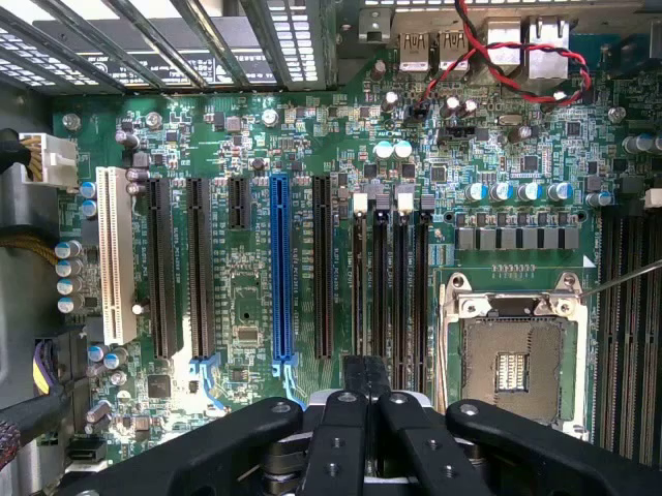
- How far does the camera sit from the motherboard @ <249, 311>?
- Looks like 0.207 m.
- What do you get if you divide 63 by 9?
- 63 divided by 9 is 7.
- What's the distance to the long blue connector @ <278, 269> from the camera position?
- About 0.199 m.
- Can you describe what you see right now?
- I see a computer's circuit board inside its case, with rows of slots, a square metal-framed CPU socket and my gripper at the bottom edge.
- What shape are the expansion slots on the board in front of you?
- Long, narrow rectangles
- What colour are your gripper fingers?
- My gripper fingers are black.
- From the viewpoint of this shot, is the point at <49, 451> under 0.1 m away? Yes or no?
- no
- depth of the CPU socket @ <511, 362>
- About 0.206 m.
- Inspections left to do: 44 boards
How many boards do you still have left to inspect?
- I have 44 boards left to inspect.
